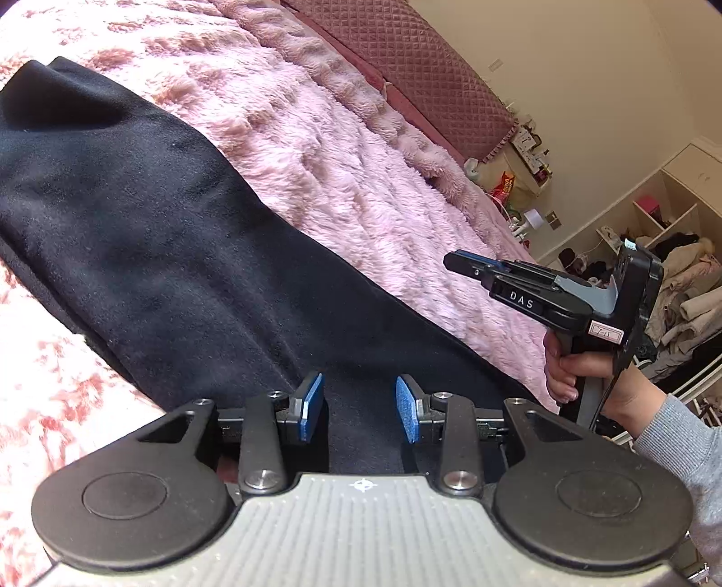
measured distance the spot at (203,57) to the spot at (491,52) (centimetres): 206.5
depth at the spot at (294,193) (centimetres): 25.4
the spot at (630,202) depth (from camera) (centimetres): 207.0
depth at the spot at (557,123) (centimetres): 181.3
